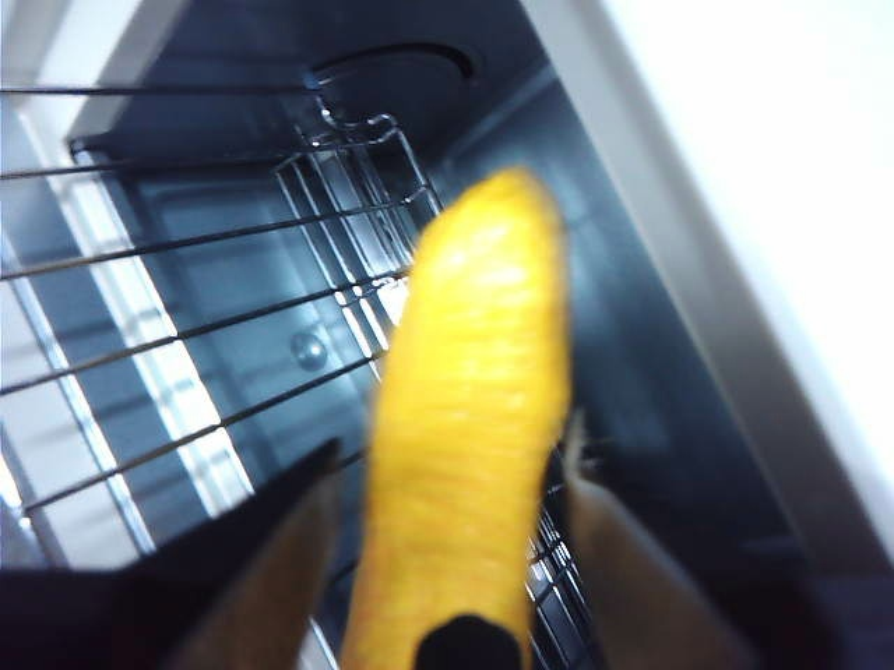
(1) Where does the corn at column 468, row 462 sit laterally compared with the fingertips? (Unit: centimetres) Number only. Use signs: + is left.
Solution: -0.2
